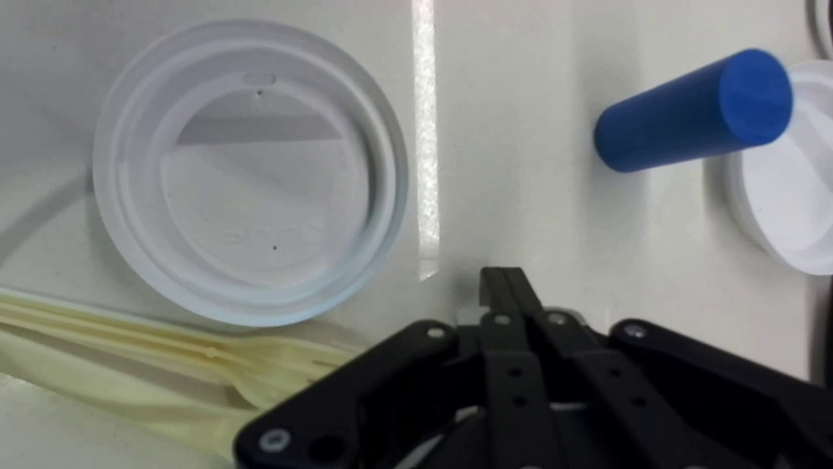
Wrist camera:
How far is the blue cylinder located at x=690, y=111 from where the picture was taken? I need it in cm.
15.1 cm.
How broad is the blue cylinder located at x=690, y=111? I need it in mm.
28 mm.
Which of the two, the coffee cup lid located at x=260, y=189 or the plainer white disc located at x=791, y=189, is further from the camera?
The plainer white disc.
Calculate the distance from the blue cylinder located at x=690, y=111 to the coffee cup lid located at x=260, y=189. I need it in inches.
5.6 in.
